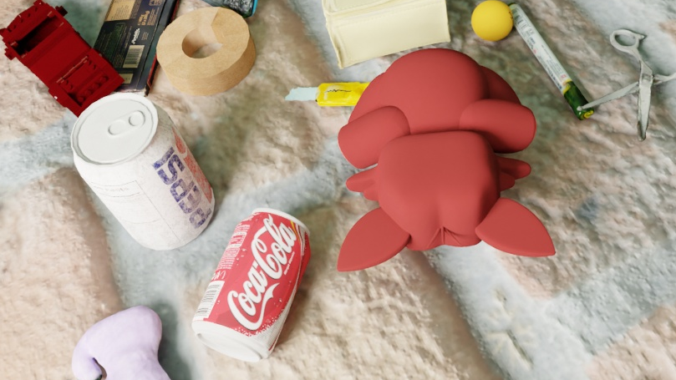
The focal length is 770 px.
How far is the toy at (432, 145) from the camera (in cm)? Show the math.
Endpoints: (445, 48), (445, 245)
Physical size ~ 15.7 cm
Apparent size = 245 - 48 = 197 px
Depth = focal length * physical size / apparent size = 770 * 15.7 / 197 = 61.4 cm
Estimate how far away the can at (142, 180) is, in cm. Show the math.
Endpoints: (96, 100), (186, 244)
Physical size ~ 13.8 cm
Apparent size = sqrt((186 - 96)**2 + (244 - 100)**2) = 170 px
Depth = focal length * physical size / apparent size = 770 * 13.8 / 170 = 62.5 cm
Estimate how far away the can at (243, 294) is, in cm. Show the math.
Endpoints: (284, 212), (225, 354)
Physical size ~ 11.9 cm
Apparent size = sqrt((284 - 225)**2 + (354 - 212)**2) = 154 px
Depth = focal length * physical size / apparent size = 770 * 11.9 / 154 = 59.5 cm
